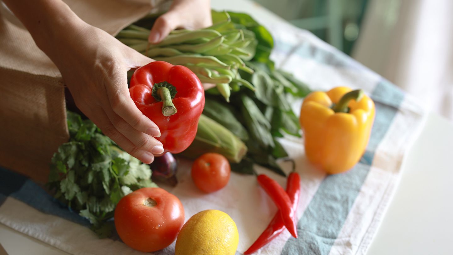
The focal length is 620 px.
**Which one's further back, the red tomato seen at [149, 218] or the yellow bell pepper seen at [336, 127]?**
Comparing the yellow bell pepper seen at [336, 127] and the red tomato seen at [149, 218], the more distant object is the yellow bell pepper.

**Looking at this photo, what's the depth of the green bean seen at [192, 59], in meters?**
From the viewpoint of this photo, the green bean seen at [192, 59] is 0.729 meters away.

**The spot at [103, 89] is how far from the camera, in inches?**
Along the camera's viewing axis, the spot at [103, 89] is 24.1 inches out.

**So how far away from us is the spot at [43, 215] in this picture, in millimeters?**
Relative to the camera, the spot at [43, 215] sits at a depth of 691 millimeters.

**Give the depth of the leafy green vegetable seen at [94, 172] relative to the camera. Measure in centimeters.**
The range from the camera to the leafy green vegetable seen at [94, 172] is 67.4 centimeters.

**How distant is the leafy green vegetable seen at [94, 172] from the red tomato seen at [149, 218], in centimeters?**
Measured in 3D, the distance from the red tomato seen at [149, 218] to the leafy green vegetable seen at [94, 172] is 8.7 centimeters.

